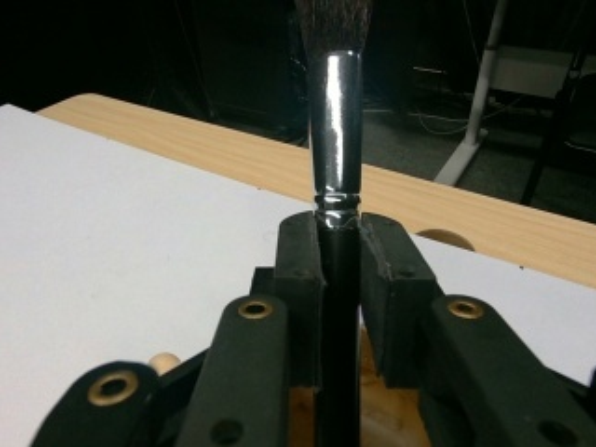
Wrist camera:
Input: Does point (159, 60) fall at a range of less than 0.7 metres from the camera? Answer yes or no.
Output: no
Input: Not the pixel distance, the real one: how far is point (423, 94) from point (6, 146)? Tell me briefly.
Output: Approximately 1.86 metres.
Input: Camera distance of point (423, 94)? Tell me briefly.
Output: Close to 1.95 metres.
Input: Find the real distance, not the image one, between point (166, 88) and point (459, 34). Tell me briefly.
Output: Roughly 1.21 metres.
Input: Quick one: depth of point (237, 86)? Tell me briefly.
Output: 1.59 metres from the camera.
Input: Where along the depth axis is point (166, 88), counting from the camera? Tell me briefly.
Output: Approximately 1.49 metres.
